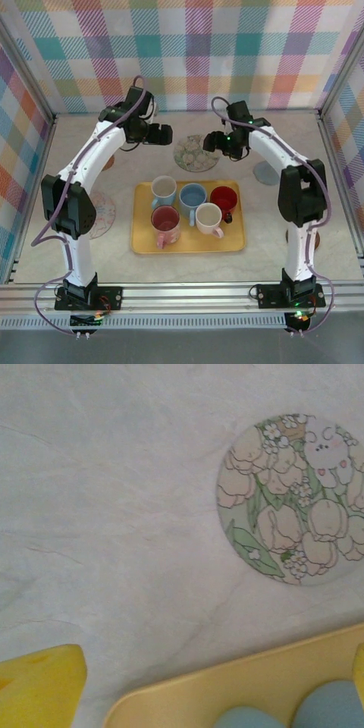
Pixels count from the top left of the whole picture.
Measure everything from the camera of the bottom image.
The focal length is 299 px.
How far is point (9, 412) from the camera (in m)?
0.269
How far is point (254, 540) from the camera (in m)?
0.293
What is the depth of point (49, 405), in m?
0.275
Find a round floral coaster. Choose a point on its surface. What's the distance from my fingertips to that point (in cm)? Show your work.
Where the fingertips would meet: at (218, 659), depth ~ 9.3 cm
Round floral coaster: at (300, 499), depth ~ 30.5 cm
Ahead = object depth - fingertip depth = 30.5 - 9.3 = 21.2 cm
Right of the fingertips ~ 8.6 cm
Down from the fingertips ~ -8.3 cm
Straight-line distance = sqrt(ahead**2 + right**2 + down**2) = sqrt(21.2**2 + 8.6**2 + (-8.3)**2) = 24.3 cm
